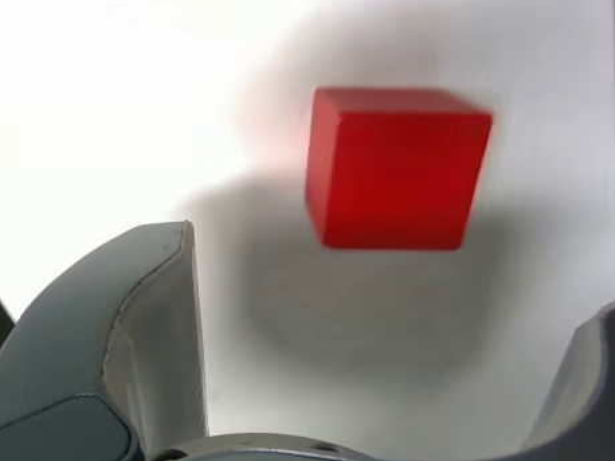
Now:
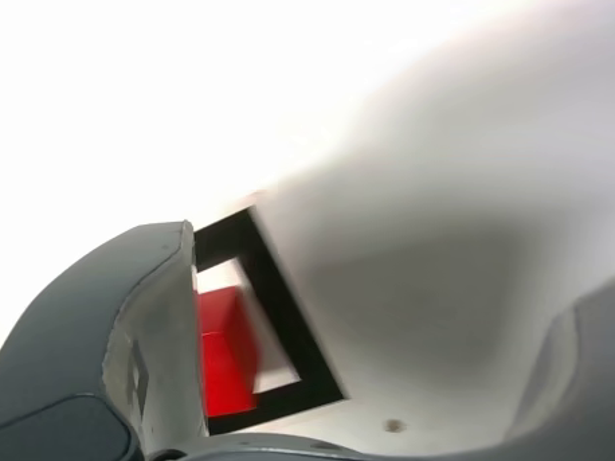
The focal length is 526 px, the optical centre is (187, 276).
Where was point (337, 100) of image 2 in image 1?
[16, 102]
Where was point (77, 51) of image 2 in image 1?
out of view
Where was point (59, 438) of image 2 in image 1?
on the gripper
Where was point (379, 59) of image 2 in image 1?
[53, 60]
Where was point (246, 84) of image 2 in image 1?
out of view
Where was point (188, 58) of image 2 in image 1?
out of view
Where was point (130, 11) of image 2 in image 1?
out of view
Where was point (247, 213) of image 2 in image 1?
out of view
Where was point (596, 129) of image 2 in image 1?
[278, 151]
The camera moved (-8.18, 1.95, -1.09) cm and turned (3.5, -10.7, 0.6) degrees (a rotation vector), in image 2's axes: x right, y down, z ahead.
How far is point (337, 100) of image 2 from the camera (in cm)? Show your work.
Same point in image 1: (16, 102)
Lens distortion: small
Without the rotation = (16, 102) rotated by (-3.5, 10.7, -0.6) degrees = (120, 145)
Shift in x = 120 - 337 = -217 px
Pixels from centre = 120 - 187 = -67 px
Depth = (focal length * move right - pixels from centre * move ahead) / shift = (526 * (-8.18) - (-67) * (-1.09)) / (-217) = (-4302.68 - 73.03) / (-217) = -4375.71 / (-217) = 20.2 cm
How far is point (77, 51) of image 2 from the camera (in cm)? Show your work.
Same point in image 1: out of view, so can't triangulate
Depth by eye: about 21.3 cm
